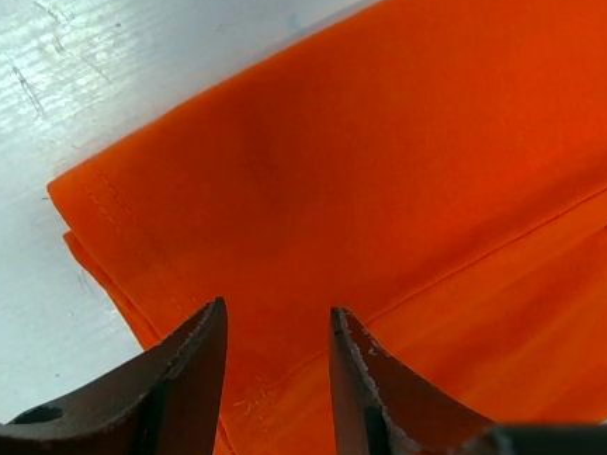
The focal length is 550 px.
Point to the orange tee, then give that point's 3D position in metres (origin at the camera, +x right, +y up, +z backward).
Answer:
(455, 150), at (0.054, 0.027, -0.198)

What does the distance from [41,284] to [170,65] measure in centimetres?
8.8

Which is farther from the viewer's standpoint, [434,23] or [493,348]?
[493,348]

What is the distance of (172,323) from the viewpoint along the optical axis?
19.5cm

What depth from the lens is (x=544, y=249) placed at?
0.214 m

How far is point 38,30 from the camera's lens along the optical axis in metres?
0.166

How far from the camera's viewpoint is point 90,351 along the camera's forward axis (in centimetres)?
20.1

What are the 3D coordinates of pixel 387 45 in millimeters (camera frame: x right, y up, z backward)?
(27, 59, -181)

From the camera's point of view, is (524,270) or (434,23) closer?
(434,23)

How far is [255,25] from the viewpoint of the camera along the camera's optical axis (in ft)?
0.588

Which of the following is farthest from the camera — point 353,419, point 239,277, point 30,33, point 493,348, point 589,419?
point 589,419

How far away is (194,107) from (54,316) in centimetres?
9.1

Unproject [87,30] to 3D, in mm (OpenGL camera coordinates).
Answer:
(-66, 60, -169)

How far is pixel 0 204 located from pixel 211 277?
0.239ft

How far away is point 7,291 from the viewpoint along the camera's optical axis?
188 mm

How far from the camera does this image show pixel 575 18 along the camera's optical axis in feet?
0.630

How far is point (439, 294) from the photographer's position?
0.217 metres

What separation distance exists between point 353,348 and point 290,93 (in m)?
0.098
